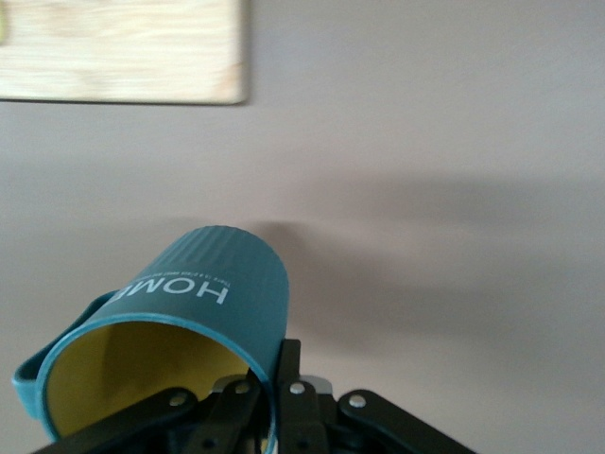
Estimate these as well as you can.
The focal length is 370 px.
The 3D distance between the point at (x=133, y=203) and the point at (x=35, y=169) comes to 7.7 cm.
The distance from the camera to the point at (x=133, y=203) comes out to 26.4 cm.
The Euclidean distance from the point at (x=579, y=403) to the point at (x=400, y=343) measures 14.1 cm.
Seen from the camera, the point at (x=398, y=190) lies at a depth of 24.3 cm.
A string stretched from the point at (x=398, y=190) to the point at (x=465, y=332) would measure 11.7 cm.
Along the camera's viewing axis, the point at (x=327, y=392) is 12.6 cm out.
